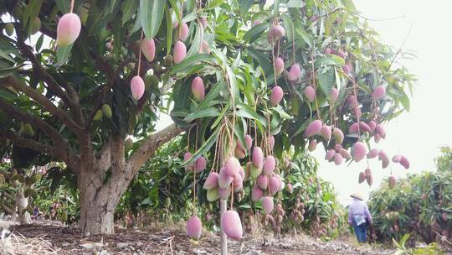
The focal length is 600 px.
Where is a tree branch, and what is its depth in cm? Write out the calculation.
Location: (51, 80)
Edges: (16, 27), (84, 125)
Size in pixels = √((84 − 16)² + (125 − 27)²) = 119 px
Real size ≈ 93.4 cm
Depth = focal length × real size ÷ size in pixels = 600 × 93.4 ÷ 119 = 470.9 cm
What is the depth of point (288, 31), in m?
4.10
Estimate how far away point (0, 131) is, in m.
4.96
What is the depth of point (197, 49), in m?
3.71
